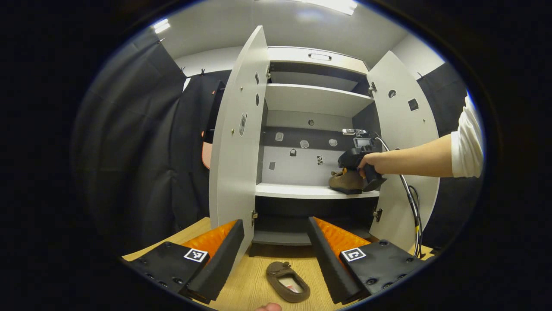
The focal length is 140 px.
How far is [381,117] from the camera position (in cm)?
43.3

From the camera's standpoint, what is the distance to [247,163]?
0.366 m

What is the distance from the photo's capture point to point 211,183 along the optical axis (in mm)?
203

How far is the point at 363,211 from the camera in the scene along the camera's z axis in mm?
538

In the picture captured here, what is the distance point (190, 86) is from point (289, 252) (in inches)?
59.88

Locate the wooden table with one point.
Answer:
(254,280)

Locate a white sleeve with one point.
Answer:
[468, 142]

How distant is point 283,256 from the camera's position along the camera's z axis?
433 millimetres

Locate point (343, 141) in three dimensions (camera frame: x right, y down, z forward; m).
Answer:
(0.415, -0.123, 0.764)

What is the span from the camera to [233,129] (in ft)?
0.821

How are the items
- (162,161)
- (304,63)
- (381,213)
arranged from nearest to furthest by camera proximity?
(381,213) < (304,63) < (162,161)

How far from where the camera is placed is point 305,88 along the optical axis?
0.537 meters

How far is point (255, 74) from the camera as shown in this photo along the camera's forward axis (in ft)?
1.113

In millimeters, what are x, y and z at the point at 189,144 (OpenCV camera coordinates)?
(-669, -124, 934)

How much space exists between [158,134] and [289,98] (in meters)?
0.894

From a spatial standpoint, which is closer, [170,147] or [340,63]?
[340,63]

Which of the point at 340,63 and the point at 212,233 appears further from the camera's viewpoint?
the point at 340,63

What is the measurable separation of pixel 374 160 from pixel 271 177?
1.906 ft

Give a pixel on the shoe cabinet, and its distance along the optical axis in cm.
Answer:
(317,101), 63.9 cm

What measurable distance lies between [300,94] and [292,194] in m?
0.511
